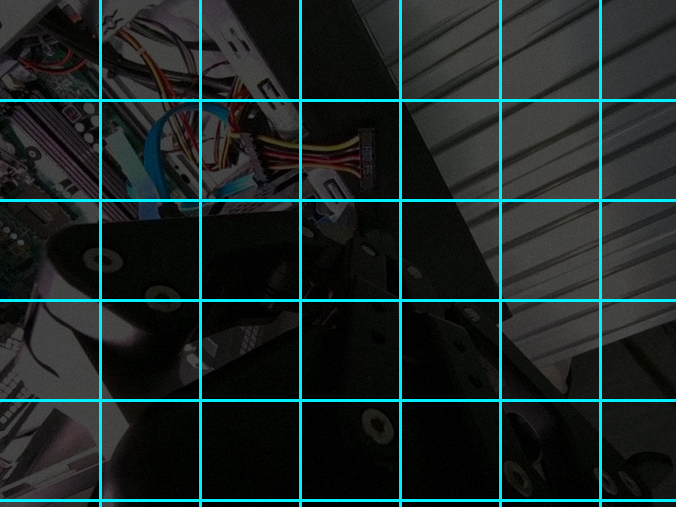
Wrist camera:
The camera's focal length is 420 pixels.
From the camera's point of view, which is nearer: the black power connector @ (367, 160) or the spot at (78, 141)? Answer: The black power connector @ (367, 160)
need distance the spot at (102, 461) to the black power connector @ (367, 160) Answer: 285 millimeters
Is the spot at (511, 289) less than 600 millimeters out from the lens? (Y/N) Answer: Y
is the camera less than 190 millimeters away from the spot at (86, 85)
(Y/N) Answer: N
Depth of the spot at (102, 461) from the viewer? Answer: 289 millimeters
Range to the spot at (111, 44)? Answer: 260 millimeters
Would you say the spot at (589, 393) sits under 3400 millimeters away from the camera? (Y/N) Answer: Y
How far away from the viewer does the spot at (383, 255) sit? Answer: 125 millimeters
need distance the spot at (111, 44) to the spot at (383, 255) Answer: 245 millimeters
